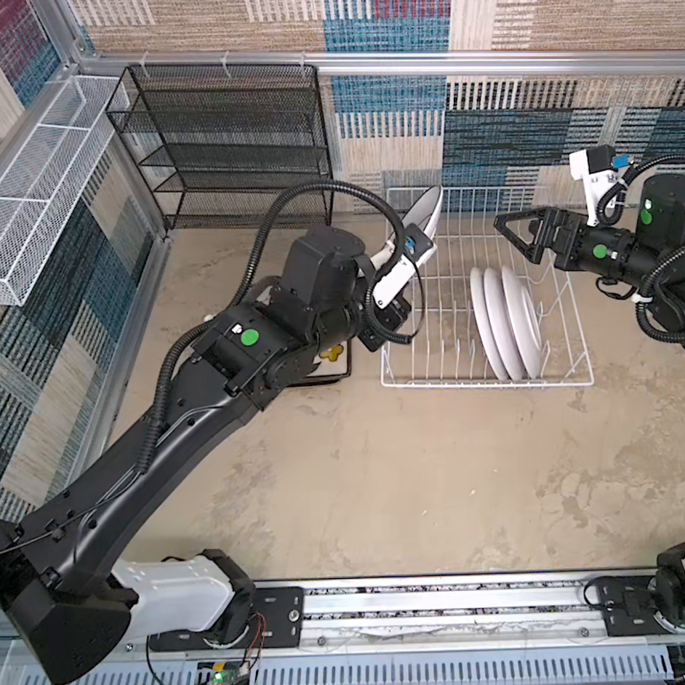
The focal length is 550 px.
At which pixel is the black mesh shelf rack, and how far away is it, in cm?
(219, 145), 111.7 cm
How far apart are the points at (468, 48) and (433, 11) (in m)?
0.092
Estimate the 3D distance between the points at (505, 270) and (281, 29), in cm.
55.1
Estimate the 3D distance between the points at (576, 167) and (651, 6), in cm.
46.4
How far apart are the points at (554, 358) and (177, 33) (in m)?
0.864
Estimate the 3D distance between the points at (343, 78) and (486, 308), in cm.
50.0
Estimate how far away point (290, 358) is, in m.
0.470
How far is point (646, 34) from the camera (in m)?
0.949
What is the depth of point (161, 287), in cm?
112.4
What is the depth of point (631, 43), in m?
0.963
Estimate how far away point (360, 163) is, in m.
1.160
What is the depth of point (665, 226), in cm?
54.4
